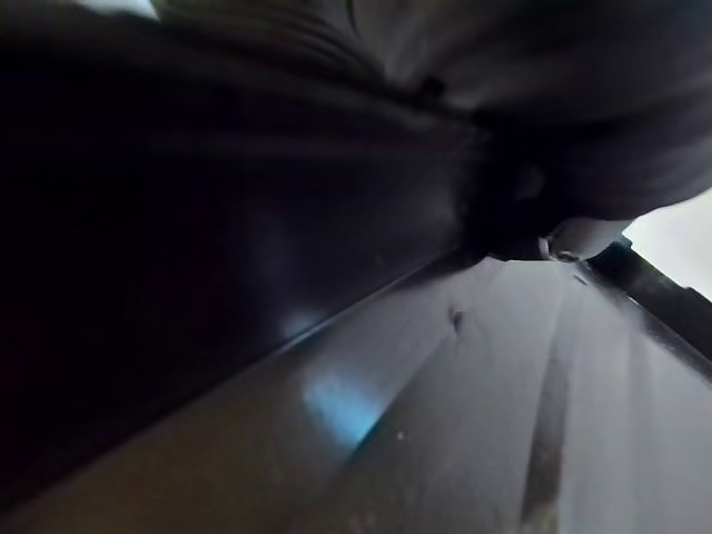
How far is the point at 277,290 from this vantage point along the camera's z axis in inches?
2.94

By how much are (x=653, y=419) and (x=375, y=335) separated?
12.7 centimetres

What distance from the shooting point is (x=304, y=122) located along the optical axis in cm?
7.5

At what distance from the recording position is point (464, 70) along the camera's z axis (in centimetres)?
7.0

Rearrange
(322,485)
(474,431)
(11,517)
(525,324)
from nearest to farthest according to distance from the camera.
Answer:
(11,517) < (322,485) < (474,431) < (525,324)

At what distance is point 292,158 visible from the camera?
0.245ft

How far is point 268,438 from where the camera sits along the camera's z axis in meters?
0.062

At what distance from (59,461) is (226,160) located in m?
0.054

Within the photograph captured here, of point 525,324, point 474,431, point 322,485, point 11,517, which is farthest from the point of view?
point 525,324

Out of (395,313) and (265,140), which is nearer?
(265,140)

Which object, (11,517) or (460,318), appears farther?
(460,318)

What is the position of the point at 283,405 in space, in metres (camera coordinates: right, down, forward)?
(-0.016, 0.023, 0.068)

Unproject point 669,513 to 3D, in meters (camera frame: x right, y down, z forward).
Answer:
(0.098, 0.073, 0.111)

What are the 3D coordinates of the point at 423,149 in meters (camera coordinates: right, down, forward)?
(0.015, -0.035, 0.090)

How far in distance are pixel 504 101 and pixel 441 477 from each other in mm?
81

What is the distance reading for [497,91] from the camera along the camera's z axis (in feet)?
0.235

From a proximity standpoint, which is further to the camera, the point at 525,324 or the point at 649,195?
the point at 525,324

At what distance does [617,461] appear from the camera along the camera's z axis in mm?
109

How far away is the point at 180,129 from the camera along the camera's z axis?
0.061 m

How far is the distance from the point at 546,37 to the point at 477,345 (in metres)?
0.077

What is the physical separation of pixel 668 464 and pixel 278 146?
16.6 cm

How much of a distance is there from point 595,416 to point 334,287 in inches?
3.95

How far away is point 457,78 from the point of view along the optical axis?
0.072 meters
